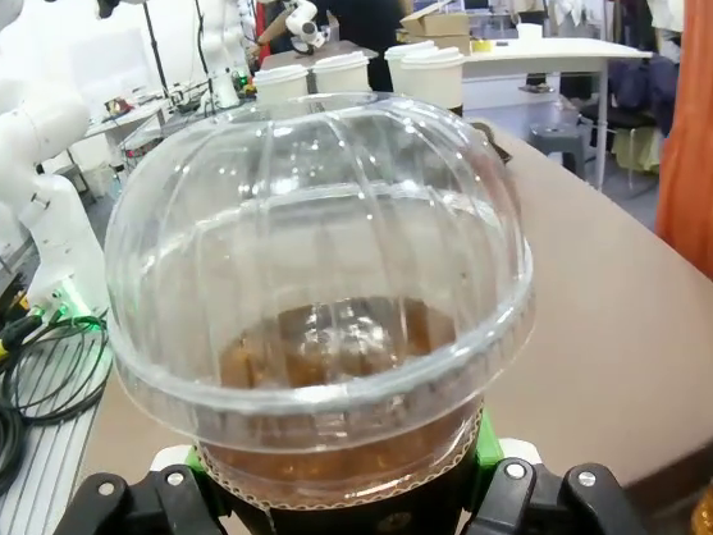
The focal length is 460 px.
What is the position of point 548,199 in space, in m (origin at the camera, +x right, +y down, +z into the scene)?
(0.245, -0.088, 0.553)

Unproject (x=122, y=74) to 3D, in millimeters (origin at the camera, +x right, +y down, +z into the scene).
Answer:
(-1246, -1032, 2108)

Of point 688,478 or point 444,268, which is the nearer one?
point 444,268

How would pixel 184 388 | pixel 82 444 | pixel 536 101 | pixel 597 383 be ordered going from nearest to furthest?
pixel 184 388 → pixel 597 383 → pixel 82 444 → pixel 536 101

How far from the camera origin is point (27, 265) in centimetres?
264.3

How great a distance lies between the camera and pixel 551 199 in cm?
55.2

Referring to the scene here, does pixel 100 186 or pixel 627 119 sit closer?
pixel 627 119

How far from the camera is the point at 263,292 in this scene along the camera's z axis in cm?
8.1

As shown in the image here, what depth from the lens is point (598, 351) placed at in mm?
329

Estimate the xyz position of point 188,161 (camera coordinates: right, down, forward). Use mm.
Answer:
(-33, -21, 86)

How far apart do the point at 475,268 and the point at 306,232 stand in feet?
0.106

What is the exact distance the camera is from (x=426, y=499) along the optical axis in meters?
0.092

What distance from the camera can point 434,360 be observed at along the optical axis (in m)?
0.081

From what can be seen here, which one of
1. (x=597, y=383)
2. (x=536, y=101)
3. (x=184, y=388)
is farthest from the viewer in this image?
(x=536, y=101)

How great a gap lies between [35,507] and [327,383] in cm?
57.8

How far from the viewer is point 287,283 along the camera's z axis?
0.081m

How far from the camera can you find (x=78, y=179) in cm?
355.3

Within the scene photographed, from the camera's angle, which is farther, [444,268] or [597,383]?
[597,383]

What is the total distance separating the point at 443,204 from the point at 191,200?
0.157ft

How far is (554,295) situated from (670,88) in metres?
2.644

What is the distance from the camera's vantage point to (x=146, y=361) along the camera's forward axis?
0.082 metres

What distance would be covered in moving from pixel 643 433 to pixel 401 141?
0.284 meters

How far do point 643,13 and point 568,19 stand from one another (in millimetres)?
840
